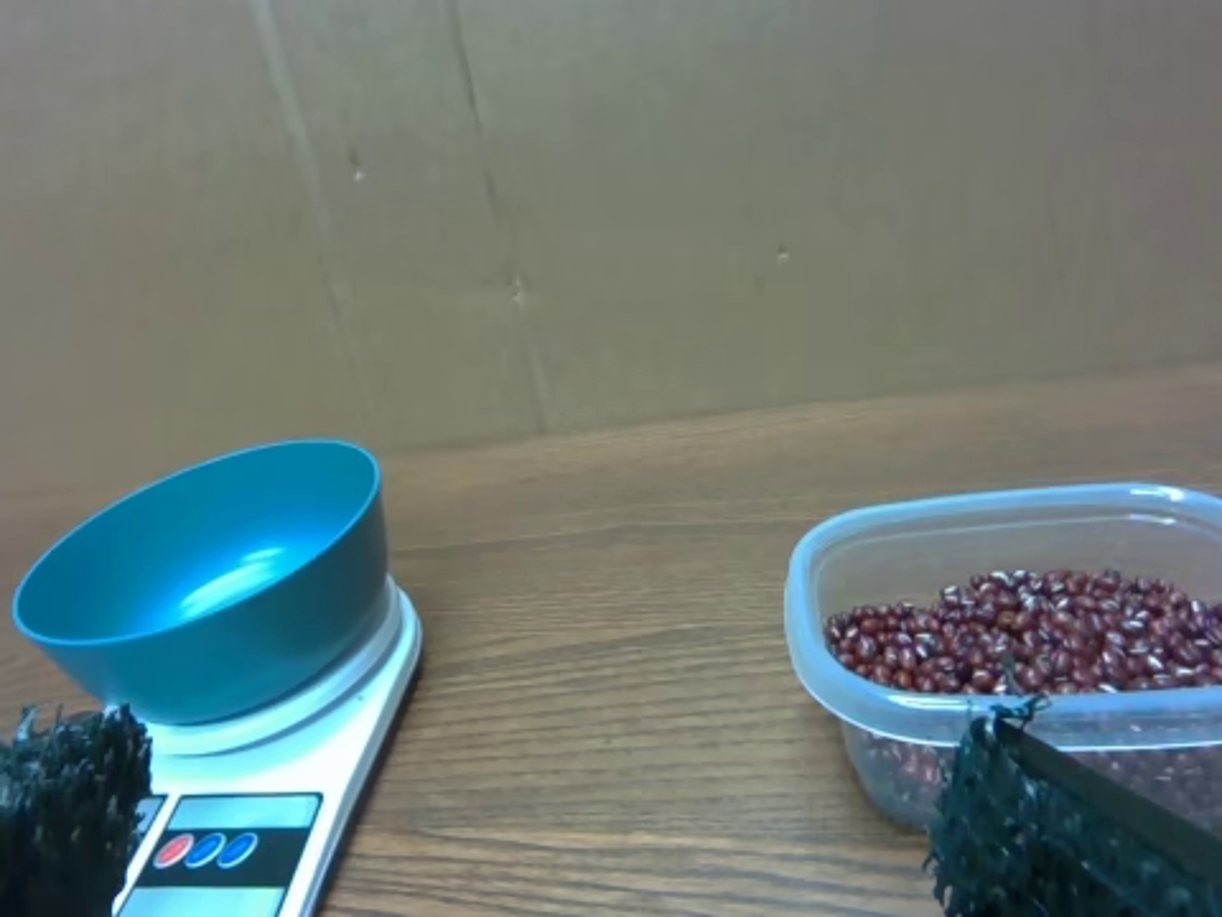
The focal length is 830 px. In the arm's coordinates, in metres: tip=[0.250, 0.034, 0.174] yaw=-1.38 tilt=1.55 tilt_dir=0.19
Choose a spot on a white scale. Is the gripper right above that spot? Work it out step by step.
White scale: pixel (263, 775)
Going straight down, the gripper lands: below the image
Offset right in the image ≈ -0.158 m
Offset up in the image ≈ 0.179 m
Image right, in the arm's axes = (cos(yaw), sin(yaw)) = (cos(-1.38), sin(-1.38)) = (0.190, -0.982)
Image up, in the arm's axes = (-sin(yaw), cos(yaw)) = (0.982, 0.190)
Move = offset right × image right + offset up × image up = -0.158 × (0.190, -0.982) + 0.179 × (0.982, 0.190) = (0.146, 0.189) m
New position = tip + move = (0.250, 0.034) + (0.146, 0.189) = (0.396, 0.223) m
Length of the move = √(0.146² + 0.189²) = 0.239 m
Lined up (within 0.02 m)? 0.239 ≥ 0.02, so no
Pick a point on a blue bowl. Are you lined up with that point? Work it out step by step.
Blue bowl: pixel (235, 543)
Going straight down, the gripper lands: below the image
Offset right in the image ≈ -0.206 m
Offset up in the image ≈ 0.318 m
Image right, in the arm's axes = (cos(yaw), sin(yaw)) = (cos(-1.38), sin(-1.38)) = (0.190, -0.982)
Image up, in the arm's axes = (-sin(yaw), cos(yaw)) = (0.982, 0.190)
Move = offset right × image right + offset up × image up = -0.206 × (0.190, -0.982) + 0.318 × (0.982, 0.190) = (0.273, 0.263) m
New position = tip + move = (0.250, 0.034) + (0.273, 0.263) = (0.523, 0.297) m
Length of the move = √(0.273² + 0.263²) = 0.379 m
Lined up (within 0.02 m)? 0.379 ≥ 0.02, so no
